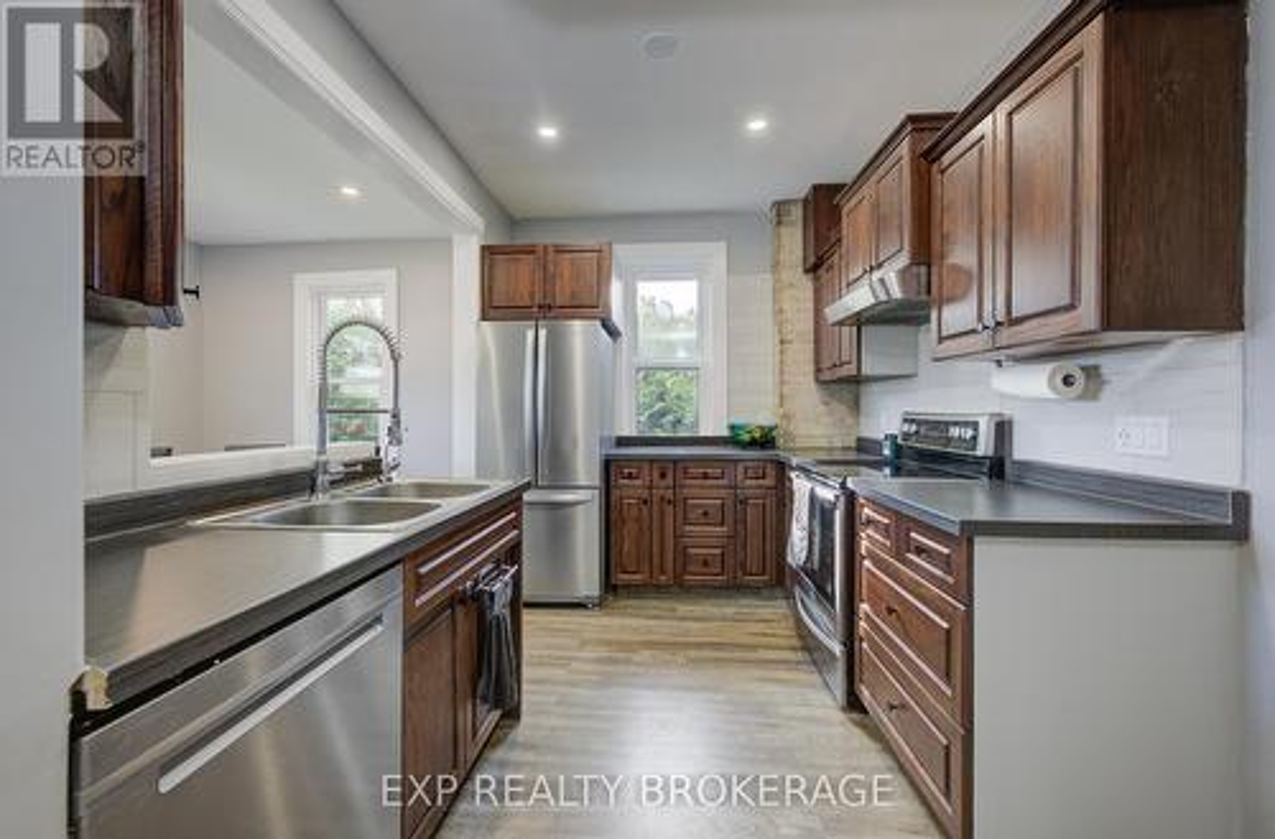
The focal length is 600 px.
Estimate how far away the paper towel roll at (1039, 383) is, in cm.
195.2
